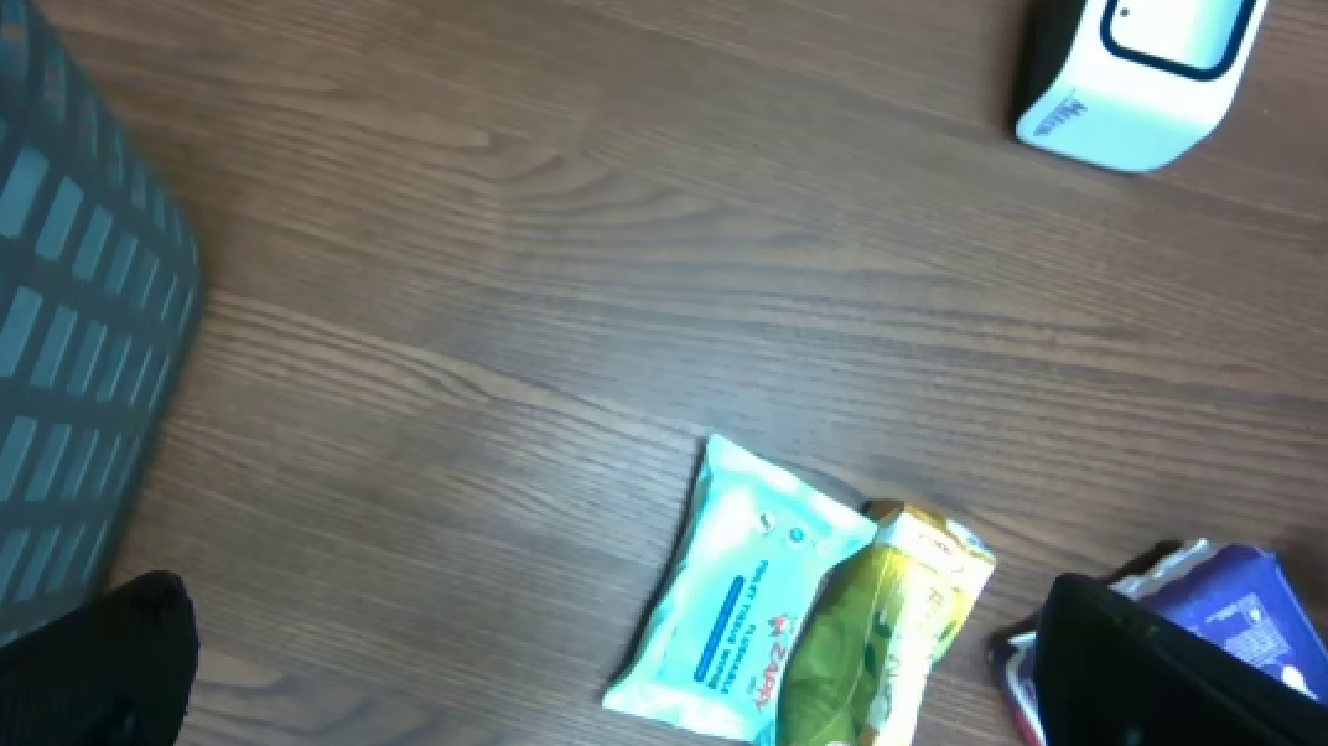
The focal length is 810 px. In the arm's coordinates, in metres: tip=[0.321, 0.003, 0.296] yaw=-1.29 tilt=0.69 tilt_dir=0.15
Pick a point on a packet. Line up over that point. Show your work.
Packet: pixel (766, 534)
Spot straight below the gripper: (528, 546)
Offset right in the image ≈ 0.109 m
Offset up in the image ≈ 0.008 m
Image right, in the arm's axes = (cos(yaw), sin(yaw)) = (cos(-1.29), sin(-1.29)) = (0.277, -0.961)
Image up, in the arm's axes = (-sin(yaw), cos(yaw)) = (0.961, 0.277)
Move = offset right · image right + offset up · image up = 0.109 · (0.277, -0.961) + 0.008 · (0.961, 0.277) = (0.038, -0.103) m
Target = tip + move = (0.321, 0.003) + (0.038, -0.103) = (0.359, -0.100) m
Distance to move = √(0.038² + (-0.103)²) = 0.110 m
Already lined up (within 0.02 m)? 0.110 ≥ 0.02, so no
